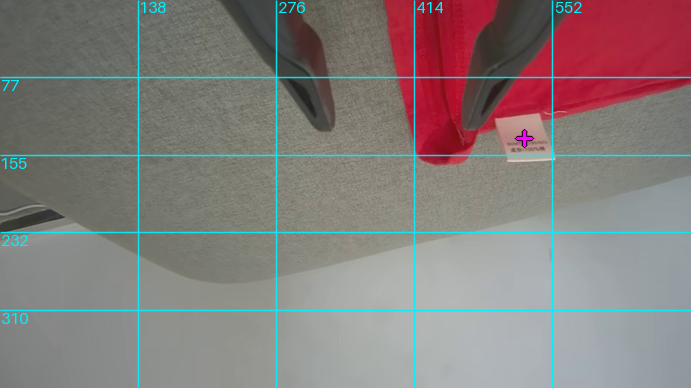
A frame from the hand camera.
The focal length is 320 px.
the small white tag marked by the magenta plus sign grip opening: 2.6 centimetres
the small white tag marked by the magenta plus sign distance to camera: 17.2 centimetres
